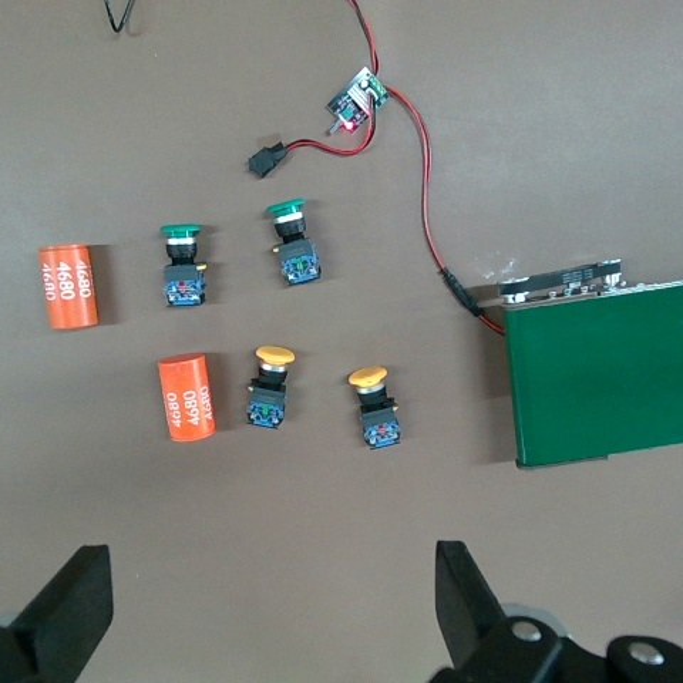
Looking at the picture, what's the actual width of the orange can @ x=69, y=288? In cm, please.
4.6cm

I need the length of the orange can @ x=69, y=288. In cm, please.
7.8cm

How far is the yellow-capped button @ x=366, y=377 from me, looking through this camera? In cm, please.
54.8cm

